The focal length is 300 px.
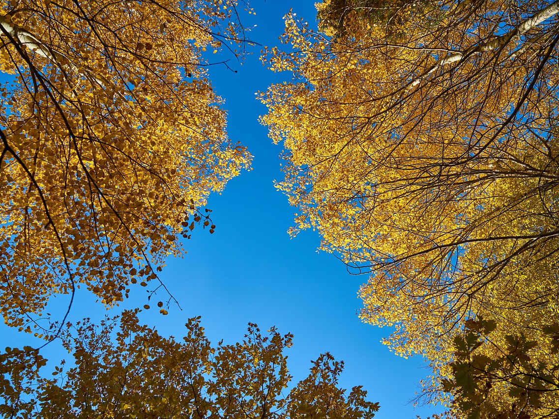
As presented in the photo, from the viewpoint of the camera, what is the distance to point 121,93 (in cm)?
304

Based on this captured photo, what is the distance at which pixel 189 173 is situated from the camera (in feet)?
25.9

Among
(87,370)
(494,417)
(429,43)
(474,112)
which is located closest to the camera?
(494,417)

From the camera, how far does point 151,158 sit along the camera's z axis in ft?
15.5

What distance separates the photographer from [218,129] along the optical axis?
7202 mm

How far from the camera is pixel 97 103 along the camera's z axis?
4.27m

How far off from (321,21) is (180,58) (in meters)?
5.56

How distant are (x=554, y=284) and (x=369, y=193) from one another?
389 cm

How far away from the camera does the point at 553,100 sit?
15.6 feet

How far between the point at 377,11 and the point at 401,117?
2.89 m

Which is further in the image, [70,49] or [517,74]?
[517,74]

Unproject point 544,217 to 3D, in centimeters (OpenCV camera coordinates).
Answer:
(508, 16, 554)

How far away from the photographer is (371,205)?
7315mm

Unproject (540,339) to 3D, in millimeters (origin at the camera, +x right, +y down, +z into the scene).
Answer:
(5569, 2764, 6153)

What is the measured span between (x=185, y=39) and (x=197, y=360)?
737 cm

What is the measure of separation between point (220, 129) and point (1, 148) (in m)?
4.18

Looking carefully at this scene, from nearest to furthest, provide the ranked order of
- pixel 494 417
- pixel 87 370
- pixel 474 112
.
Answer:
pixel 494 417 < pixel 474 112 < pixel 87 370

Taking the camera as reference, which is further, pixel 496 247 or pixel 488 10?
pixel 496 247

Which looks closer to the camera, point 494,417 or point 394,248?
point 494,417

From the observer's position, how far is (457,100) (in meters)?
6.70

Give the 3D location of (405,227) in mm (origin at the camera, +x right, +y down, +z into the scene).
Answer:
(2927, 407, 6755)

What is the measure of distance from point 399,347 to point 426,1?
29.6 ft

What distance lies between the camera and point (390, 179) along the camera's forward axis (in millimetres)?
6316
